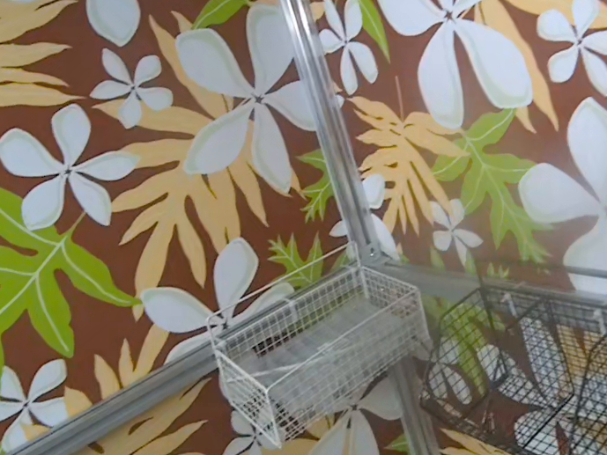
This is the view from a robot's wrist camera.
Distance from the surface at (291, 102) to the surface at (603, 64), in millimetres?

523 mm

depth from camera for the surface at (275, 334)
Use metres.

0.922 m

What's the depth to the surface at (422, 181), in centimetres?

82.6 cm

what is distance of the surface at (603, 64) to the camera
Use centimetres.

51.0 cm

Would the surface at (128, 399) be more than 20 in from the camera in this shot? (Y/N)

Y

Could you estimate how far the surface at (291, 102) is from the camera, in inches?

36.9 in

